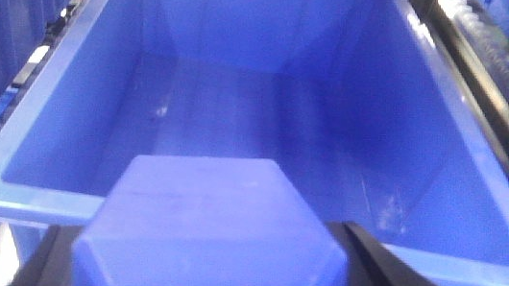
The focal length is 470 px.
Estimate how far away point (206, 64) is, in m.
0.690
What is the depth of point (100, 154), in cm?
51.5
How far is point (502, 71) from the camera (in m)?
0.750
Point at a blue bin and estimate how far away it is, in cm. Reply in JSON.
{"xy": [192, 56], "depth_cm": 69.2}
